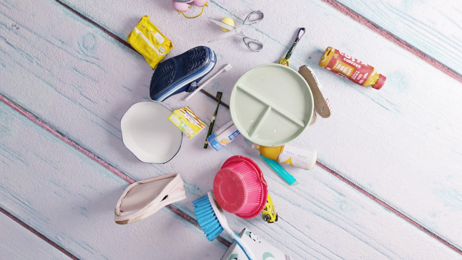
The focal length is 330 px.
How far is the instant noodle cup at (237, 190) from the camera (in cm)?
97.6
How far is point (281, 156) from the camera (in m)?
0.93
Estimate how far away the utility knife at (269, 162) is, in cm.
101.0
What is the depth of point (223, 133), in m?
0.97
